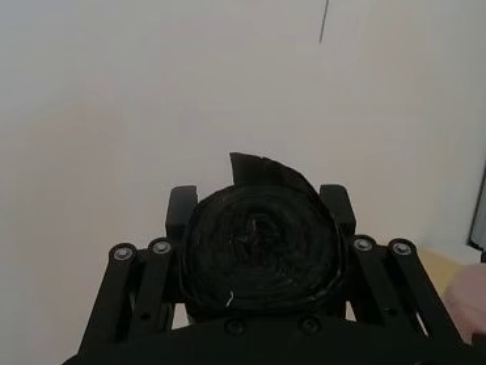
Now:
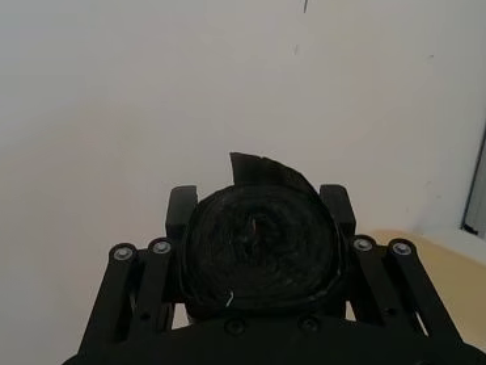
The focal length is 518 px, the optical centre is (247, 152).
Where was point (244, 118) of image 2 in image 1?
[266, 133]
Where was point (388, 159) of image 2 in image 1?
[396, 175]
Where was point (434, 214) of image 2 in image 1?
[440, 230]
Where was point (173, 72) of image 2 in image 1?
[207, 91]
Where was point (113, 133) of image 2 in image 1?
[155, 143]
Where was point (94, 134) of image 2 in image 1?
[140, 144]
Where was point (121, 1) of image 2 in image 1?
[166, 31]
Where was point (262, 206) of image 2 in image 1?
moved
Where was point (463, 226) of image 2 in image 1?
[469, 242]
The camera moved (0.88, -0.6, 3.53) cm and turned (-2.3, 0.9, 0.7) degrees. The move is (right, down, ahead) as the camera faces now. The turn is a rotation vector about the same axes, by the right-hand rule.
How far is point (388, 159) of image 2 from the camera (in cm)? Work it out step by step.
In image 1: (396, 175)
Lens distortion: small
Without the rotation = (396, 175) rotated by (2.3, -0.9, -0.7) degrees = (387, 152)
Shift in y = 152 − 159 = -7 px, too small to triangulate
Depth by eye ≈ 48.2 cm
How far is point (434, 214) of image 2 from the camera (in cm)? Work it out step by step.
In image 1: (440, 230)
Lens distortion: small
Without the rotation = (440, 230) rotated by (2.3, -0.9, -0.7) degrees = (431, 206)
Shift in y = 206 − 214 = -8 px, too small to triangulate
Depth by eye ≈ 64.0 cm
